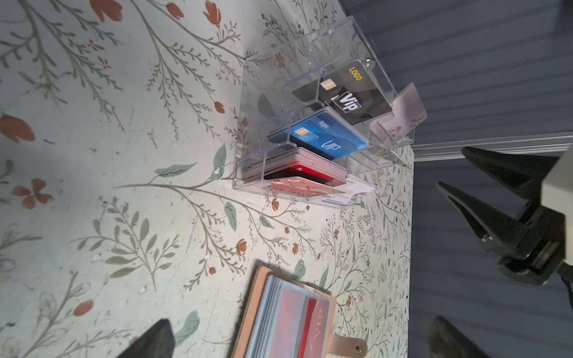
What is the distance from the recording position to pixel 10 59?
11.6cm

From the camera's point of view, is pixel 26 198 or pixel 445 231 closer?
pixel 26 198

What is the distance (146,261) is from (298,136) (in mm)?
130

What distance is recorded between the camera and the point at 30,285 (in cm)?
11.7

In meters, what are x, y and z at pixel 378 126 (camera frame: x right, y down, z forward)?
(0.100, -0.053, 0.276)

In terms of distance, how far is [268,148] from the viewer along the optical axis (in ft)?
0.636

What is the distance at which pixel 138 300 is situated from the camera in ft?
0.496

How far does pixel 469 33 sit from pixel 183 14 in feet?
1.561

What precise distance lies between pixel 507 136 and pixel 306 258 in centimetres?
73.1

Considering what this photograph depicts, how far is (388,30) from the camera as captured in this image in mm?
458

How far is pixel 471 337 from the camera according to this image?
2.053ft

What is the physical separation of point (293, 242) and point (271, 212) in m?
0.049

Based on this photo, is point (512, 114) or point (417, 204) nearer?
point (512, 114)

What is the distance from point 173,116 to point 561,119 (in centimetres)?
83.2

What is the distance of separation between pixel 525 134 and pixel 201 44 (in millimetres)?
839

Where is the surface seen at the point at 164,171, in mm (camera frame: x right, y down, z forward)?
(-76, -4, 166)

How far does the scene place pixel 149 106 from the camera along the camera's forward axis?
0.526 feet

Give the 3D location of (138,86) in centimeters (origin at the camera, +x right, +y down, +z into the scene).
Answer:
(-8.5, -5.0, 15.6)

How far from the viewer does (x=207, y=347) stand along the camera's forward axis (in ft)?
0.606

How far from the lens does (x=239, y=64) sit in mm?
219

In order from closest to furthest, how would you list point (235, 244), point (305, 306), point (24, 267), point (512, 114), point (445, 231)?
point (24, 267) < point (235, 244) < point (305, 306) < point (512, 114) < point (445, 231)

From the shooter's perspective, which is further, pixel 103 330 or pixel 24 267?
pixel 103 330

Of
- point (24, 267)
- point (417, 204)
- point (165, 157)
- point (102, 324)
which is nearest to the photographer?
point (24, 267)
